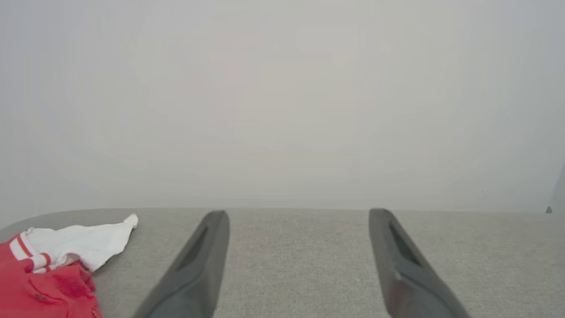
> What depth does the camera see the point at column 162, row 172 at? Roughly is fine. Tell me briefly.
68 cm from the camera.
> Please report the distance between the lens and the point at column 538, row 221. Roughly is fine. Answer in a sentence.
Its depth is about 46 cm.
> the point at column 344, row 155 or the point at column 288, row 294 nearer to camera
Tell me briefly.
The point at column 288, row 294, I think.
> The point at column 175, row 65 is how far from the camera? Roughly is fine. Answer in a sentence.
I'd say 61 cm.
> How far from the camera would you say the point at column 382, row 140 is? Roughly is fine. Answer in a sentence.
The depth is 66 cm.
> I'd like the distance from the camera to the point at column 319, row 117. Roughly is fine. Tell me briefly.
Somewhere near 64 cm.
